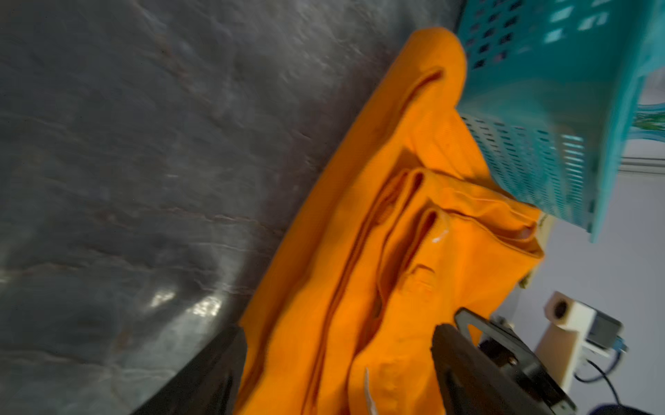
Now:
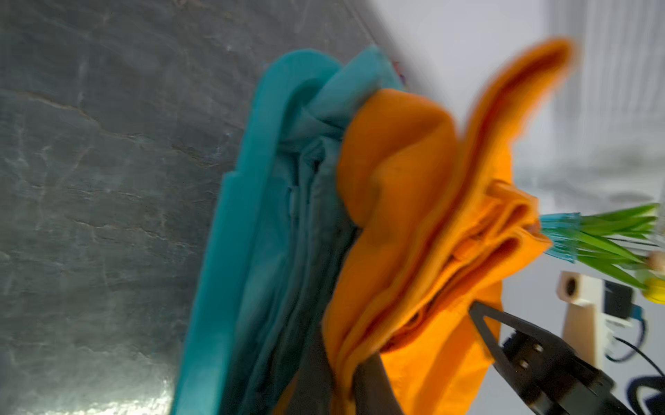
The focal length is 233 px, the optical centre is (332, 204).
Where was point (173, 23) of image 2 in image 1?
out of view
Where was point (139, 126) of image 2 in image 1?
out of view
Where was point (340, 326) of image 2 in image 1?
moved
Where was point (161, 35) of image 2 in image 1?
out of view
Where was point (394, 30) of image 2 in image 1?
out of view
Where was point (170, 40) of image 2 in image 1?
out of view
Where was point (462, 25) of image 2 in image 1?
out of view
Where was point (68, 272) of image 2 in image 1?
out of view
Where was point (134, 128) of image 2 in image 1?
out of view
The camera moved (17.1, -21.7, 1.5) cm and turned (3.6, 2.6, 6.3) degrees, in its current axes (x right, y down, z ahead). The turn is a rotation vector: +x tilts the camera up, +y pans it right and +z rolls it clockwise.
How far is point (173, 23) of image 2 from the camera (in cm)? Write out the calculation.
In image 1: out of view, so can't triangulate
Estimated depth ≈ 15.5 cm
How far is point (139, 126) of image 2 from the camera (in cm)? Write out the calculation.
In image 1: out of view, so can't triangulate
Estimated depth ≈ 14.8 cm
